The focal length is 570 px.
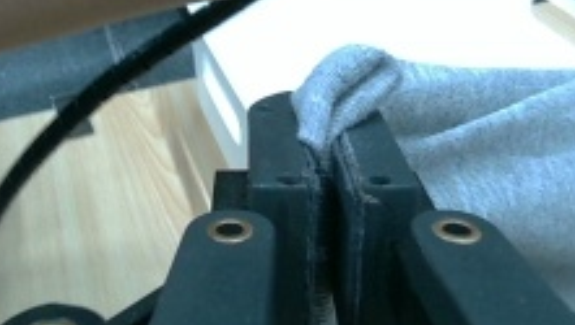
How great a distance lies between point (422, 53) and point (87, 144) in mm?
255

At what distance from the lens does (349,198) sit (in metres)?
0.084

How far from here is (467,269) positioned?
0.065 meters

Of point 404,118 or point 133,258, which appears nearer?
point 404,118

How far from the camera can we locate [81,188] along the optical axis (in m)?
0.369

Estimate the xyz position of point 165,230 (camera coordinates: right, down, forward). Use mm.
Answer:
(-75, 41, 349)

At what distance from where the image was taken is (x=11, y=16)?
0.506 feet

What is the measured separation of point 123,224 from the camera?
35.1 centimetres

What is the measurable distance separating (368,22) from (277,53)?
0.274ft

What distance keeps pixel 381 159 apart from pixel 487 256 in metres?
0.025

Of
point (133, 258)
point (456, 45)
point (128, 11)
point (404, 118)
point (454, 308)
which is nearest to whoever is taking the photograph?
point (454, 308)

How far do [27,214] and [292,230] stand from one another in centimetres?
31.7

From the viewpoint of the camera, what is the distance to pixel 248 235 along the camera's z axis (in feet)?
0.236

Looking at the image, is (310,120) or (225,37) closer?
(310,120)

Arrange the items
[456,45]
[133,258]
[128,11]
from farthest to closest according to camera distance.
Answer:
1. [456,45]
2. [133,258]
3. [128,11]

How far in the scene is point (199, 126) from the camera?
41.9 centimetres

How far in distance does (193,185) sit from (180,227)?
3.5 cm

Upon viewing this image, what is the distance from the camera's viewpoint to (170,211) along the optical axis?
0.361 m

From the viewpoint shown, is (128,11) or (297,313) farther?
(128,11)

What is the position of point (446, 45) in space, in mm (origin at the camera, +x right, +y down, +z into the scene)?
(120, -90, 429)

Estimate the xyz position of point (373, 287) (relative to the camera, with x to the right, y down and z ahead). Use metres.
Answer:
(0.012, 0.017, 0.082)

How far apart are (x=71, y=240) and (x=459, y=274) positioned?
315mm

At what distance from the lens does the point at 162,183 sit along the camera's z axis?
377 mm
